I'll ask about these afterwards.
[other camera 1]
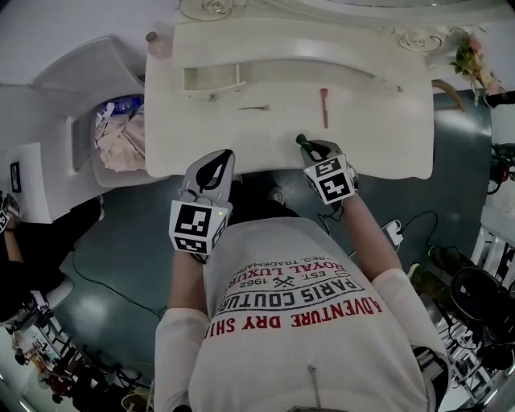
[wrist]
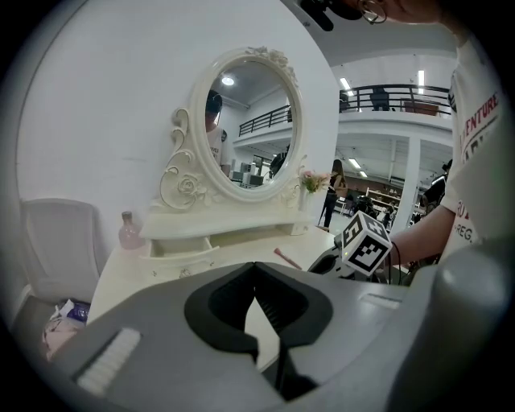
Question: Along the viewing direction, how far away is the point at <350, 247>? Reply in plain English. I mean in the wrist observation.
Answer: Around 16.0 centimetres.

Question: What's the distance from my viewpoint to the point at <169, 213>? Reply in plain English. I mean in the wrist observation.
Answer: 34.3 centimetres from the camera.

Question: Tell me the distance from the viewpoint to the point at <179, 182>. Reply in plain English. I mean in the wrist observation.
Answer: 32.9 centimetres from the camera.

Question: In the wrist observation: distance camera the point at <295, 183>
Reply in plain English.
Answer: Depth: 63.9 centimetres.

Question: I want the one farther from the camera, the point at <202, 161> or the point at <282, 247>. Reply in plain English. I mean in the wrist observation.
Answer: The point at <282, 247> is more distant.

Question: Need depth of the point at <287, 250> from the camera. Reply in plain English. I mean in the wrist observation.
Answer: That's 43.7 centimetres.

